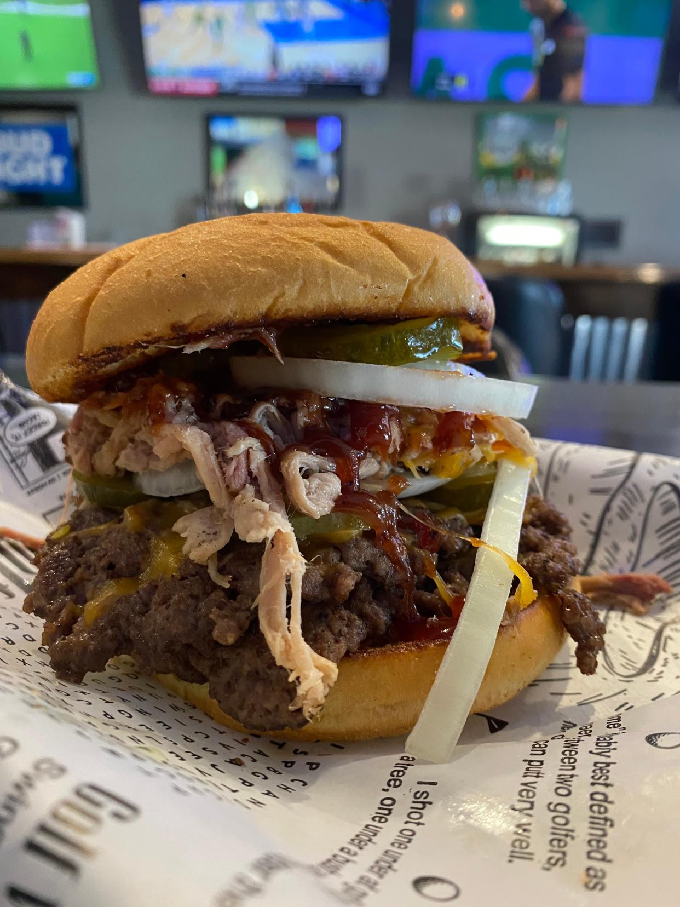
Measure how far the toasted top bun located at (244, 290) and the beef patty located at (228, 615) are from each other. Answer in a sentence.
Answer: The direct distance between the toasted top bun located at (244, 290) and the beef patty located at (228, 615) works out to 7cm.
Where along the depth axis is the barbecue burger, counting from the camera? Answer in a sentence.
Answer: The z-distance from the camera to the barbecue burger is 21cm.
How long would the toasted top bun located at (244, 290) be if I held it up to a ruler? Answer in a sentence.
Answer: The object referred to as the toasted top bun located at (244, 290) is roughly 10cm long.
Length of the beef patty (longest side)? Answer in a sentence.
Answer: The span of the beef patty along its longest direction is 13cm.
